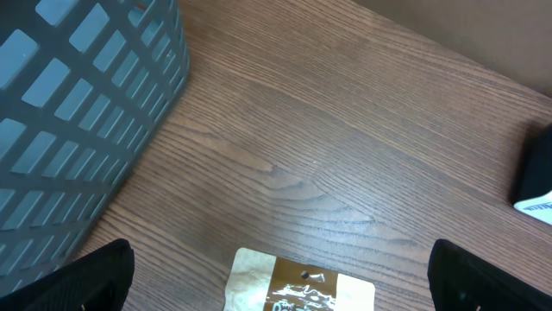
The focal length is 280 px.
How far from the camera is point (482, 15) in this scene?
1.054ft

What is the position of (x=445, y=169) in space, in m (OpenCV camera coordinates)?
(0.206, 0.017, 0.340)

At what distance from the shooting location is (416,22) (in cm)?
36.9

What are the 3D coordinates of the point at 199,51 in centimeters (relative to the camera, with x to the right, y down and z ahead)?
(-9.8, -13.3, 35.5)

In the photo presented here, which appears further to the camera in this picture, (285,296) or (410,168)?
(410,168)

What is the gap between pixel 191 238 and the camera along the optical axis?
1.009ft

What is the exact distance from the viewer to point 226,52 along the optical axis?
1.170 ft

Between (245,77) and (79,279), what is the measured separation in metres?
0.309

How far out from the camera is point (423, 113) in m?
0.354

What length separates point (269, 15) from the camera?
1.220 feet

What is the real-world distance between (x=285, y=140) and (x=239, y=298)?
0.590 ft

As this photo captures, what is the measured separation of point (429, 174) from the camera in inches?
13.29

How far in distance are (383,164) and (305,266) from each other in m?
0.150

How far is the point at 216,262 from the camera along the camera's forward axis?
30.4 centimetres

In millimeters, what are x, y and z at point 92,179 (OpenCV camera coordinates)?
(-152, 19, 229)

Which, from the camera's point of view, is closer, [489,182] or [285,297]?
[285,297]

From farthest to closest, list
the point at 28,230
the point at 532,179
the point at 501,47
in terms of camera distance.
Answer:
the point at 501,47 → the point at 532,179 → the point at 28,230

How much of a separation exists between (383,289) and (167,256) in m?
0.239

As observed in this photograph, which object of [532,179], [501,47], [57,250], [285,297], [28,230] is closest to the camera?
[28,230]

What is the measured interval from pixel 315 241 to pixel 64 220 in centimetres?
23.6

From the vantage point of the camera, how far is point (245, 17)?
0.369 m

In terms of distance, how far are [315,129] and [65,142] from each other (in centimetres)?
24.6

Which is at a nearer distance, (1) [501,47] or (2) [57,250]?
(2) [57,250]
